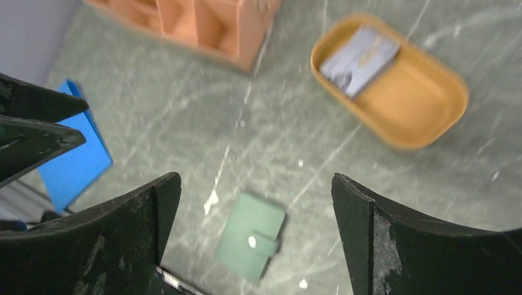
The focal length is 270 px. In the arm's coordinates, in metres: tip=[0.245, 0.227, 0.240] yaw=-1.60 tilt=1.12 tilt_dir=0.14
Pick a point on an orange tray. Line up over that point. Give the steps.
Orange tray: at (410, 104)
Spot straight below the gripper: (319, 194)
Offset right in the image ≈ 0.123 m
Offset up in the image ≈ 0.112 m
Image right, in the arm's axes = (cos(yaw), sin(yaw)) = (cos(-1.60), sin(-1.60)) = (-0.029, -1.000)
Image up, in the arm's axes = (-sin(yaw), cos(yaw)) = (1.000, -0.029)
Move = offset right * image right + offset up * image up = 0.123 * (-0.029, -1.000) + 0.112 * (1.000, -0.029) = (0.108, -0.126) m
Target = tip + move = (0.245, 0.227) + (0.108, -0.126) = (0.353, 0.101) m
Length of the move = sqrt(0.108^2 + (-0.126)^2) = 0.166 m
Lined up to begin with (within 0.02 m)? 0.166 >= 0.02, so no
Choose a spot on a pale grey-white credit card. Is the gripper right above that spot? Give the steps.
Pale grey-white credit card: at (363, 58)
Spot straight below the gripper: (319, 194)
Offset right in the image ≈ 0.071 m
Offset up in the image ≈ 0.172 m
Image right, in the arm's axes = (cos(yaw), sin(yaw)) = (cos(-1.60), sin(-1.60)) = (-0.029, -1.000)
Image up, in the arm's axes = (-sin(yaw), cos(yaw)) = (1.000, -0.029)
Move = offset right * image right + offset up * image up = 0.071 * (-0.029, -1.000) + 0.172 * (1.000, -0.029) = (0.170, -0.076) m
Target = tip + move = (0.245, 0.227) + (0.170, -0.076) = (0.415, 0.151) m
Length of the move = sqrt(0.170^2 + (-0.076)^2) = 0.186 m
Lined up (within 0.02 m)? 0.186 >= 0.02, so no
